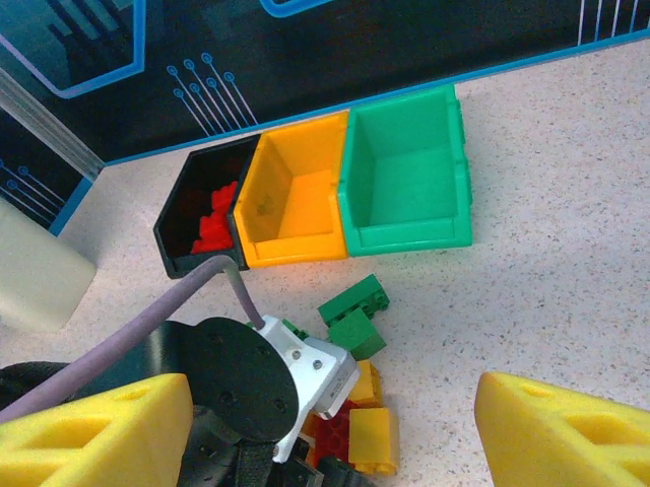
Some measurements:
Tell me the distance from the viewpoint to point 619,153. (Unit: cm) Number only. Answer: 39.0
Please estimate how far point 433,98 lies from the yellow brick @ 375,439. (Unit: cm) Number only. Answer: 34.6
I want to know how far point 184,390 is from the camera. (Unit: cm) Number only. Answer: 9.0
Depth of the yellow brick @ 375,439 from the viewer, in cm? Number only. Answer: 29.4
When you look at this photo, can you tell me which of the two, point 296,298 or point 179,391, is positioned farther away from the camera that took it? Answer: point 296,298
